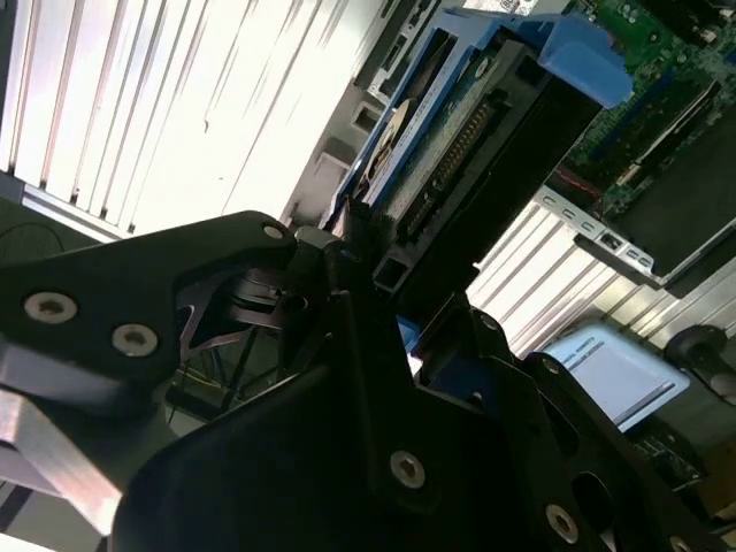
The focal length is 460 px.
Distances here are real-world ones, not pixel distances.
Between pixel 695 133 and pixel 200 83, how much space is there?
21.75 inches

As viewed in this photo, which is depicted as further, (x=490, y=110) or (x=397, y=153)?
(x=397, y=153)

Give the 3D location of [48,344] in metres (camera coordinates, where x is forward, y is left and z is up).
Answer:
(0.063, 0.044, -0.010)

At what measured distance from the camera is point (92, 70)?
51.0 cm

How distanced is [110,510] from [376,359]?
0.154 ft

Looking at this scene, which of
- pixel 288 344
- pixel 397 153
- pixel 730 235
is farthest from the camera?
pixel 730 235

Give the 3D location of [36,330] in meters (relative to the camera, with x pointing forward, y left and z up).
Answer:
(0.064, 0.047, -0.008)

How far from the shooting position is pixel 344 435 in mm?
75

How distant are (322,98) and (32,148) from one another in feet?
1.233

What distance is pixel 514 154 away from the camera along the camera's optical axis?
116mm

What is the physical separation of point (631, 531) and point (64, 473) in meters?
0.100

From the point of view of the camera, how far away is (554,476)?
0.263ft

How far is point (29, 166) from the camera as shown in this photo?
578mm

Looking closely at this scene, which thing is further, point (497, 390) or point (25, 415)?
point (497, 390)

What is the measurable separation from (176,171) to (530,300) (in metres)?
0.509

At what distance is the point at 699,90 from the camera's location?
0.412 meters

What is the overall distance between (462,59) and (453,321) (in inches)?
3.20

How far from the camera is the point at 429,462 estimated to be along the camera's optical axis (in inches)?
2.75

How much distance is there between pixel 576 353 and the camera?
650 millimetres

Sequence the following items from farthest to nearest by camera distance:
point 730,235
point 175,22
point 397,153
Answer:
point 175,22
point 730,235
point 397,153

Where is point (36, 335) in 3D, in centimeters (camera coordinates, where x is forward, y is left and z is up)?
(6.3, 4.6, -0.9)

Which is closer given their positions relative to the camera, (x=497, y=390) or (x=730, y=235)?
(x=497, y=390)

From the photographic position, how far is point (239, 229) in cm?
10.7
